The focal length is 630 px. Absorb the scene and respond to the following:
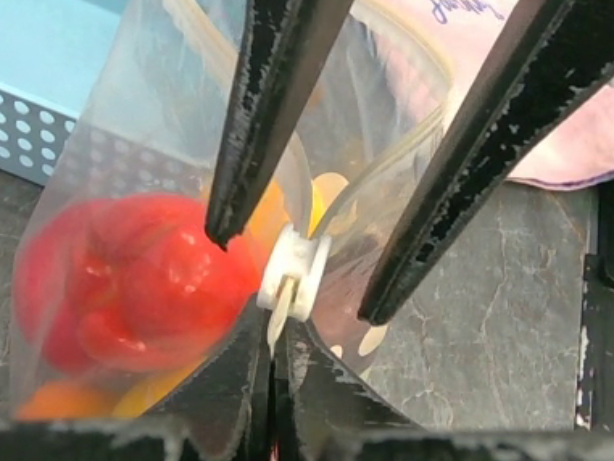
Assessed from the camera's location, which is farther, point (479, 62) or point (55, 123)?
point (479, 62)

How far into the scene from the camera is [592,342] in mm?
464

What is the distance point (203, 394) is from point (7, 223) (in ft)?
1.08

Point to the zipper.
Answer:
(295, 269)

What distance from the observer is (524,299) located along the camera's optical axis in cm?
46.9

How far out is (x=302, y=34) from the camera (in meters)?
0.09

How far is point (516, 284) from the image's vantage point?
475 millimetres

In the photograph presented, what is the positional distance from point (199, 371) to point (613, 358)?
43.8 centimetres

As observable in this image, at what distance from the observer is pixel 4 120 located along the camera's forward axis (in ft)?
1.11

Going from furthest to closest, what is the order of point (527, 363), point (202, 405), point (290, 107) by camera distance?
point (527, 363) > point (290, 107) > point (202, 405)

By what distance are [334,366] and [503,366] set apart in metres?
0.36

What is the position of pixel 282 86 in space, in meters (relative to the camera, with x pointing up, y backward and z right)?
(0.022, -0.097, -0.004)

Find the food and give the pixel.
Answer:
(121, 281)

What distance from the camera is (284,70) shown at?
9.5 cm

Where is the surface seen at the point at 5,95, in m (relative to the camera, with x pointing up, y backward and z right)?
(0.071, -0.325, -0.160)

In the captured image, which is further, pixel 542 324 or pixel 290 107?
pixel 542 324

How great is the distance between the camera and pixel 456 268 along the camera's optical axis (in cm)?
46.6

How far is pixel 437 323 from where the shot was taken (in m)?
0.43

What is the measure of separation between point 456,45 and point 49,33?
14.36 inches
